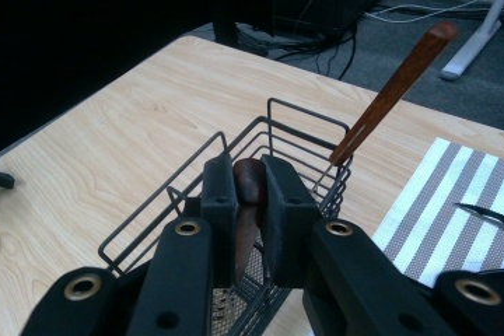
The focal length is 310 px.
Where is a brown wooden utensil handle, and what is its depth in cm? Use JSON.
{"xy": [441, 34], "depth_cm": 12.8}
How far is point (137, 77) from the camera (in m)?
0.570
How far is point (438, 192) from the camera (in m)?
0.314
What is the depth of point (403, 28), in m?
1.565
